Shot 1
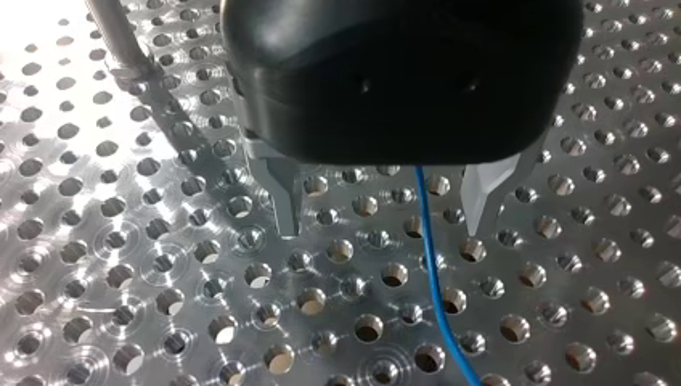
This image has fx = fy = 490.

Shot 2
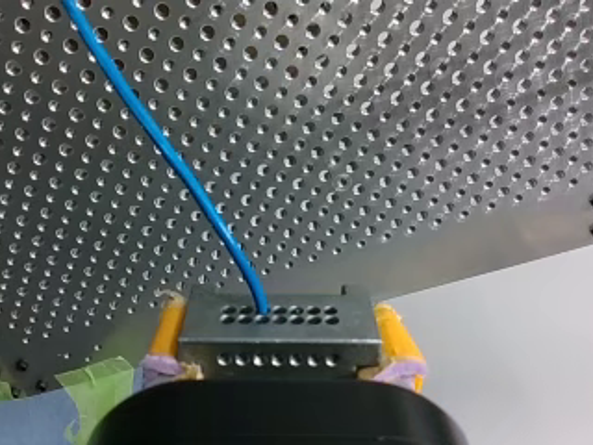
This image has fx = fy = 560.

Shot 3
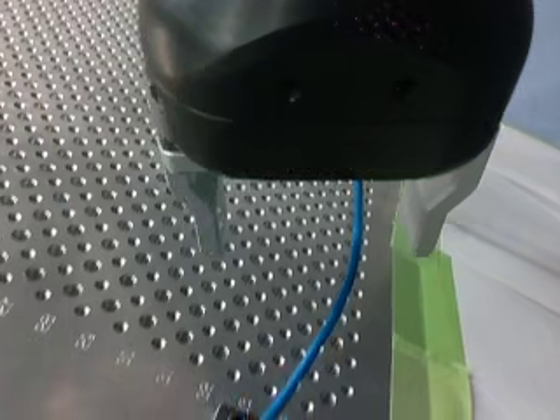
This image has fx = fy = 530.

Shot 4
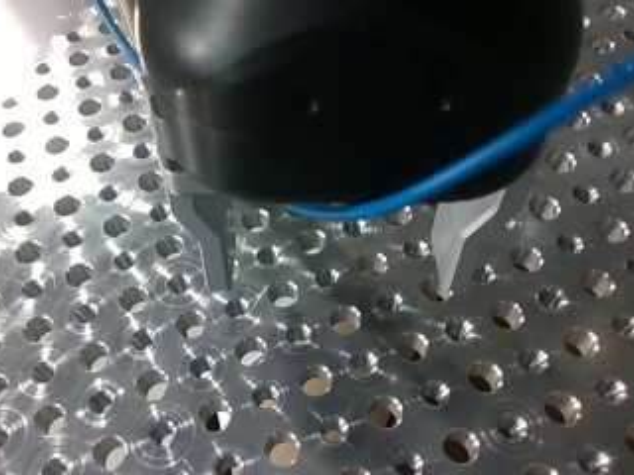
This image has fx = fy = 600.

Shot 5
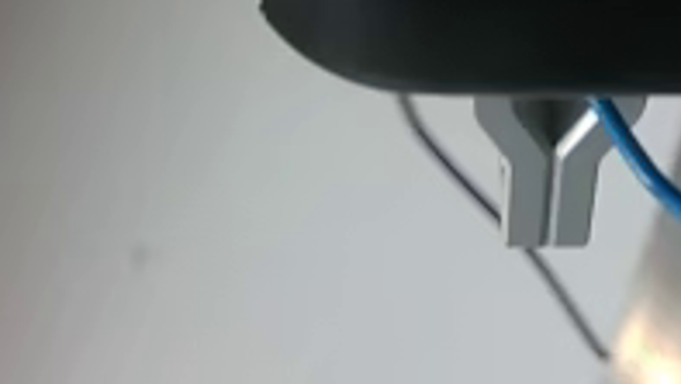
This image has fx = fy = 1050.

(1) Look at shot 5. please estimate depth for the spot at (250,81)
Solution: Roughly 145.2 centimetres.
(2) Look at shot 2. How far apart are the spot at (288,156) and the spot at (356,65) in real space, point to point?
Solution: Roughly 7.7 centimetres.
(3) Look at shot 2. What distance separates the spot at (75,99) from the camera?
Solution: Roughly 35.4 centimetres.
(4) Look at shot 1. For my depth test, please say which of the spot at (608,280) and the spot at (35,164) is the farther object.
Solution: The spot at (35,164).
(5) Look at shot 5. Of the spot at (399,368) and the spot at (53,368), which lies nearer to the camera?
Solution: The spot at (399,368).
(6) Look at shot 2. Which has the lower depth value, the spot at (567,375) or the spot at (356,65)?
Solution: The spot at (356,65).
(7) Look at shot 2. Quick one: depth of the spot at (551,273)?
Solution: Roughly 48.0 centimetres.
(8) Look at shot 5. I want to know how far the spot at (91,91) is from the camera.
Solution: Roughly 160.2 centimetres.
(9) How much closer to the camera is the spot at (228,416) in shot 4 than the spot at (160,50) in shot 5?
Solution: 140.4 centimetres.
